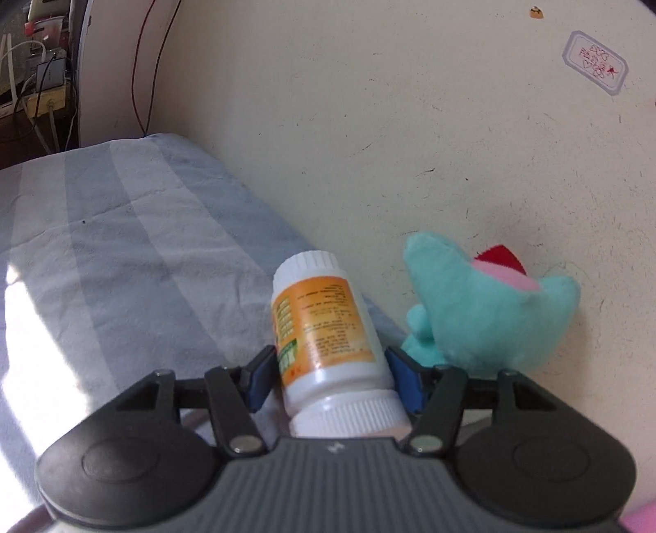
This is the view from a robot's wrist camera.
Pixel (x=297, y=153) is at a depth of 9.3 inches.
Measured from the camera, pixel (x=467, y=142) is 5.7 inches away.
From the camera, pixel (x=237, y=189) is more distant than pixel (x=450, y=399) by 7.4 inches.
The nearer to the camera, of pixel (x=156, y=102) and pixel (x=245, y=55), is pixel (x=245, y=55).
The range from the camera to pixel (x=150, y=238) is 7.2 inches.
The distance of pixel (x=156, y=102) from pixel (x=237, y=189) is about 13.2 inches.
